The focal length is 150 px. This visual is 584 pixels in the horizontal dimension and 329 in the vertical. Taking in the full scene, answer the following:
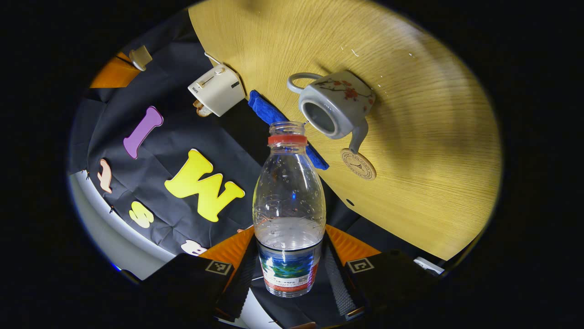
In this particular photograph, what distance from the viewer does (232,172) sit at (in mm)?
596

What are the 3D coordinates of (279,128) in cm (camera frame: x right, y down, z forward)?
(-0.8, -3.0, 9.6)

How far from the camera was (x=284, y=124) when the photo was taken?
0.311 ft

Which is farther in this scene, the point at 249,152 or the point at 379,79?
the point at 249,152

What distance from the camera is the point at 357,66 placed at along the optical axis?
103 millimetres

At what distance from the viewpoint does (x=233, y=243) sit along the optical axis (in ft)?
0.306

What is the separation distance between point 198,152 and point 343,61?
63.0cm

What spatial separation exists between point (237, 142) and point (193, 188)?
324mm

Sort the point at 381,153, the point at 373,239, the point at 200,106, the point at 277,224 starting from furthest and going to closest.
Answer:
1. the point at 373,239
2. the point at 200,106
3. the point at 381,153
4. the point at 277,224

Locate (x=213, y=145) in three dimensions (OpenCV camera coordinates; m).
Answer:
(-0.330, -0.108, 0.548)

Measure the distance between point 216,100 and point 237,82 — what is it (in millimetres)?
89

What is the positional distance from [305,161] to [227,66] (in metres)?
0.484

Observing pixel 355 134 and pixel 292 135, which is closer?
pixel 292 135

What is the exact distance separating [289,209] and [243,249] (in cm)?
5.0

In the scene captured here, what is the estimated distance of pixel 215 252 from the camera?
2.99 inches

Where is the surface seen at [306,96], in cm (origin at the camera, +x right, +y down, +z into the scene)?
(1.4, -7.4, 11.9)

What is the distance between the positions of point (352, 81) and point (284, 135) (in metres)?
0.100

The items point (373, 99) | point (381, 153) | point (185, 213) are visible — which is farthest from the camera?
point (185, 213)

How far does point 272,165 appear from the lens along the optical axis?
0.096 m

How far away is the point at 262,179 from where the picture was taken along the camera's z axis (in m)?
0.097

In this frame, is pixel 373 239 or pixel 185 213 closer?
pixel 185 213

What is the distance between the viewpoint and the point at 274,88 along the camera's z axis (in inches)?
11.70

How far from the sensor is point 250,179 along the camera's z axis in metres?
0.621
